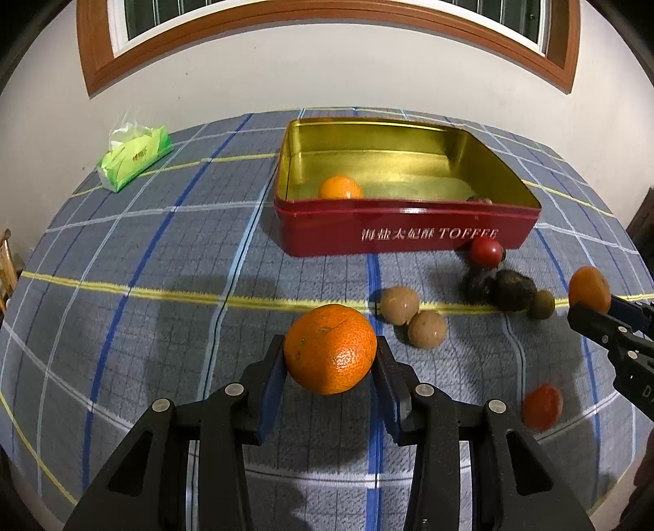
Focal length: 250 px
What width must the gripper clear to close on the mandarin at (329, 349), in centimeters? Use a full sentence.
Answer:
The mandarin at (329, 349) measures 4.0 cm across.
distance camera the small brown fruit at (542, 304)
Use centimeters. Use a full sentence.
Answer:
The range from the camera to the small brown fruit at (542, 304) is 14.3 cm.
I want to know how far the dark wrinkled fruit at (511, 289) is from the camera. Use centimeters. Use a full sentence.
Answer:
Seen from the camera, the dark wrinkled fruit at (511, 289) lies at a depth of 14.6 cm.
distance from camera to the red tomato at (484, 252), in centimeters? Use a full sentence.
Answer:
The depth of the red tomato at (484, 252) is 17.0 cm.
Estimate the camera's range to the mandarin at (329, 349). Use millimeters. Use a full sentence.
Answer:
The camera sees the mandarin at (329, 349) at a depth of 94 mm.
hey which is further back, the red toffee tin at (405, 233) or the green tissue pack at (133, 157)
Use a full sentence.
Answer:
Checking the red toffee tin at (405, 233) against the green tissue pack at (133, 157), the farther from the camera turns out to be the green tissue pack.
